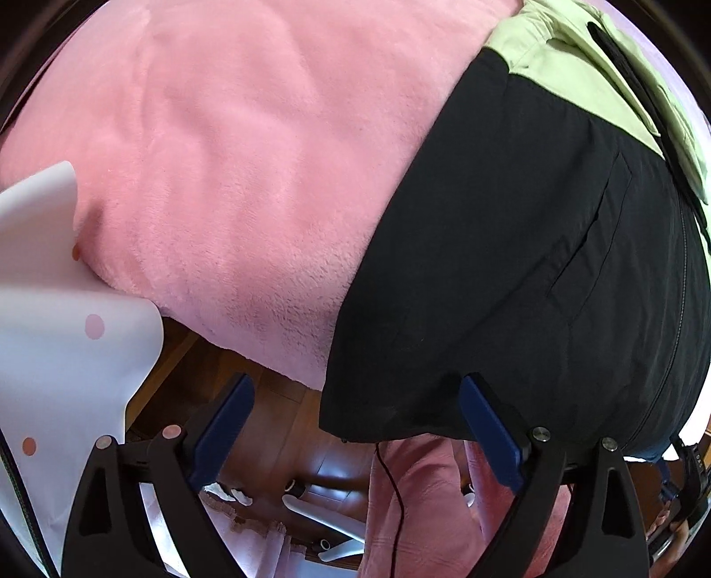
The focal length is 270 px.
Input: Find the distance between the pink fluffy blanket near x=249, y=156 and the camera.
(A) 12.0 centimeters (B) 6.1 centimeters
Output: A
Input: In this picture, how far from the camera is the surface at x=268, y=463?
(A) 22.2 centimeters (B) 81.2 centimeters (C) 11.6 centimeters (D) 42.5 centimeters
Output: B
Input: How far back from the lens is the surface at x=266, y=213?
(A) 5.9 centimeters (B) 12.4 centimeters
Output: B
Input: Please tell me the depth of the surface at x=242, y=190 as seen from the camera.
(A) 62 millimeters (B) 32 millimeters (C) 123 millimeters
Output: C
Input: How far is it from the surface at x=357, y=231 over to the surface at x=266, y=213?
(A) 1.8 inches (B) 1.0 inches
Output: A
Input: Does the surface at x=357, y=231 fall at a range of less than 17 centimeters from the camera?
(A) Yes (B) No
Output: A
